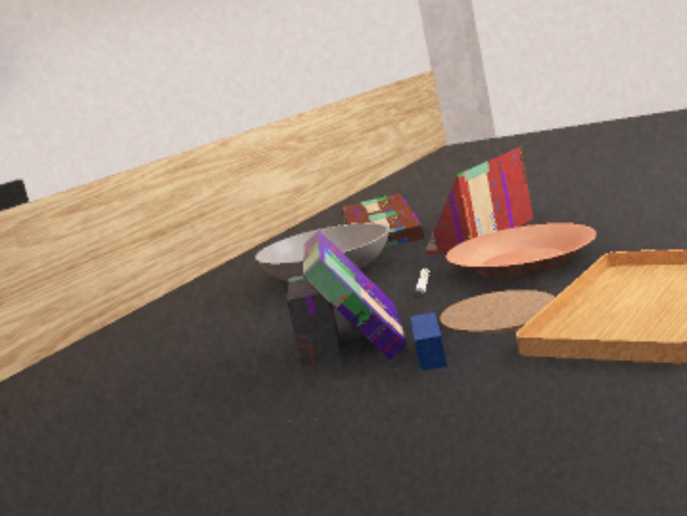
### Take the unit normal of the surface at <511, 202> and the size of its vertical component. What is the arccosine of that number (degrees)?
90°

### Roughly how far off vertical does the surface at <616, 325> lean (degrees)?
90°

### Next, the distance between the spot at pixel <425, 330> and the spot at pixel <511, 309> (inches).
4.5 inches

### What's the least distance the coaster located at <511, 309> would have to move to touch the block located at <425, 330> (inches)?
0.8 inches

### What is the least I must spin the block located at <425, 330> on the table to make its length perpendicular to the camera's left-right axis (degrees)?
4°

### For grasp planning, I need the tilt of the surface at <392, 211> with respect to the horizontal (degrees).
9°

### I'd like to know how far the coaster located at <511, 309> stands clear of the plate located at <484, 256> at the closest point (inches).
1.2 inches

